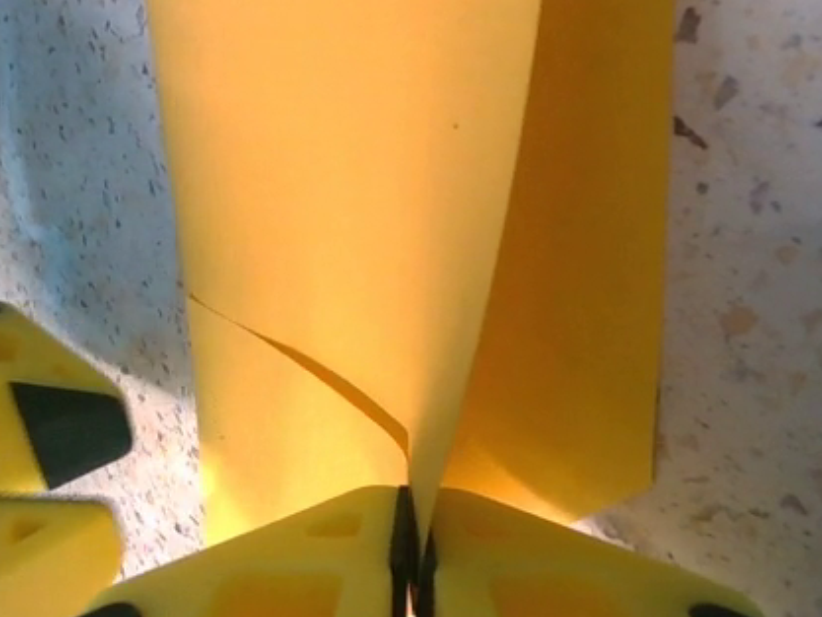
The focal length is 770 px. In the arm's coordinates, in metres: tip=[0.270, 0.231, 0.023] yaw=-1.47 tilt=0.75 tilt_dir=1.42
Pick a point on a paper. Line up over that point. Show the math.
Paper: pixel (359, 52)
Spot straight below the gripper: (482, 472)
Error right in the picture ≈ -0.021 m
Error up in the picture ≈ 0.054 m
Picture right, in the arm's axes = (cos(yaw), sin(yaw)) = (cos(-1.47), sin(-1.47)) = (0.101, -0.995)
Picture up, in the arm's axes = (-sin(yaw), cos(yaw)) = (0.995, 0.101)
Move = error right · picture right + error up · picture up = -0.021 · (0.101, -0.995) + 0.054 · (0.995, 0.101) = (0.052, 0.026) m
New position = tip + move = (0.270, 0.231) + (0.052, 0.026) = (0.322, 0.257) m
Distance to move = √(0.052² + 0.026²) = 0.058 m
Already lined up (within 0.02 m)? 0.058 ≥ 0.02, so no
